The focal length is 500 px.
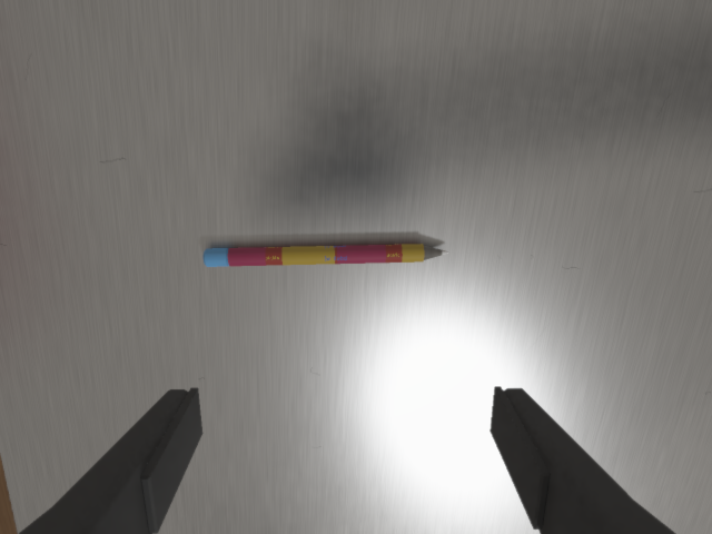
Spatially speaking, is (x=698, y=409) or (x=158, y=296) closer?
(x=158, y=296)

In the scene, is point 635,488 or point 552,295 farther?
point 635,488

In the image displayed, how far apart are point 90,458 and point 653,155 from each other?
0.345 metres

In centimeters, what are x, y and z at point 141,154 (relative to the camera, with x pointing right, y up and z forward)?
(-10.0, 5.3, 23.3)

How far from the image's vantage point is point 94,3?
21.2 cm

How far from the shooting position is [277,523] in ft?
1.015

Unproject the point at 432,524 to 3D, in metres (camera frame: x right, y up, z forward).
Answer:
(0.048, -0.163, 0.314)

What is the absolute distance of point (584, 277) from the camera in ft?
0.861

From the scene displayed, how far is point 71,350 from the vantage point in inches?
10.45

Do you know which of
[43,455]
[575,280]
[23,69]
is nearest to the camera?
[23,69]

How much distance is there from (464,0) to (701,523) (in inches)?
13.77

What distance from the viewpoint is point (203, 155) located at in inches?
9.23

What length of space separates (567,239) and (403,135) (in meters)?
0.101

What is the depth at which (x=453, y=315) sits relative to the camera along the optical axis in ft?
0.875

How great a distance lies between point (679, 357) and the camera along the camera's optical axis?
0.281 metres

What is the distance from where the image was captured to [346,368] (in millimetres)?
275

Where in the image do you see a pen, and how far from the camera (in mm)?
(319, 255), 243 mm

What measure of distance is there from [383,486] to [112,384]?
0.551 feet
